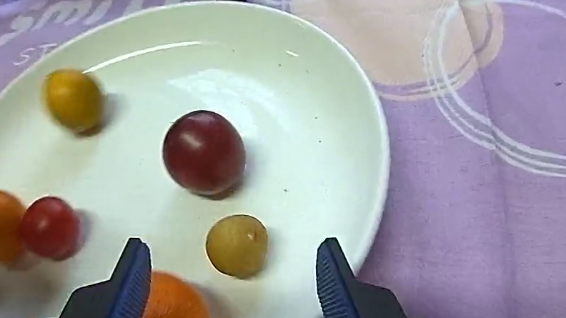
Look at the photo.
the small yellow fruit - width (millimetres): 26
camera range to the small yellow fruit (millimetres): 172
